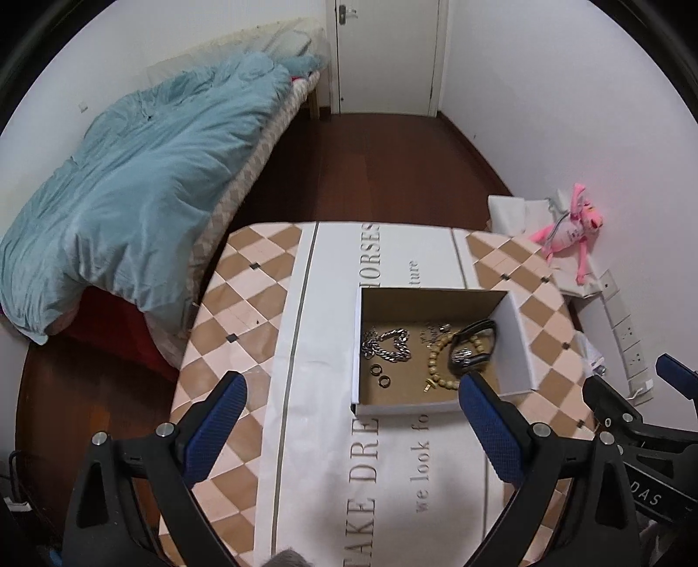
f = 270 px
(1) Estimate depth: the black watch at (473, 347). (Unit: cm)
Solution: 30.3 centimetres
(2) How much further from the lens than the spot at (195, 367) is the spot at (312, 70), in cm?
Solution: 97.9 centimetres
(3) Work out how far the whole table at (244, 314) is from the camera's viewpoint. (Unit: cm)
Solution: 33.4 centimetres
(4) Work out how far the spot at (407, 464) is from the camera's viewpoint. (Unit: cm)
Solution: 23.3 centimetres
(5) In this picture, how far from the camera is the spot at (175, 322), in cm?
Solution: 35.1 centimetres
